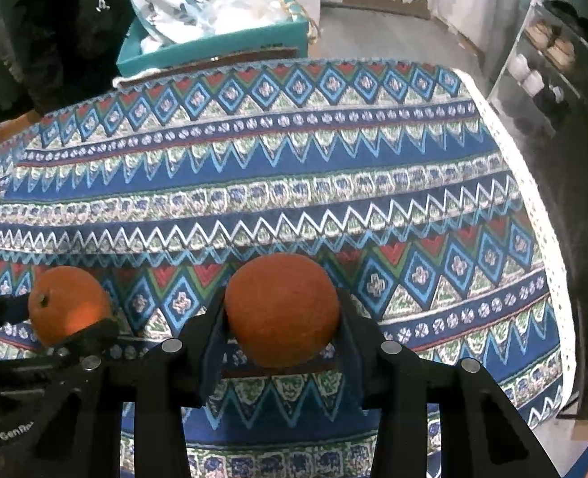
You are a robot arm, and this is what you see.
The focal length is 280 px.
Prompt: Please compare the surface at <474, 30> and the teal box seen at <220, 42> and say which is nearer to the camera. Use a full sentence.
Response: In the comparison between the surface at <474, 30> and the teal box seen at <220, 42>, the closer to the camera is the teal box seen at <220, 42>.

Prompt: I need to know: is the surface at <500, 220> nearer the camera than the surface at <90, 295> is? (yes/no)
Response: No

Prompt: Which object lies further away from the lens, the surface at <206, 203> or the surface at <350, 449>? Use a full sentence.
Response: From the camera's viewpoint, the farther of the surface at <206, 203> and the surface at <350, 449> is the surface at <206, 203>.

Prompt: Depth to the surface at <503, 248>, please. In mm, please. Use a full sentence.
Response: The camera depth at the surface at <503, 248> is 193 millimetres.

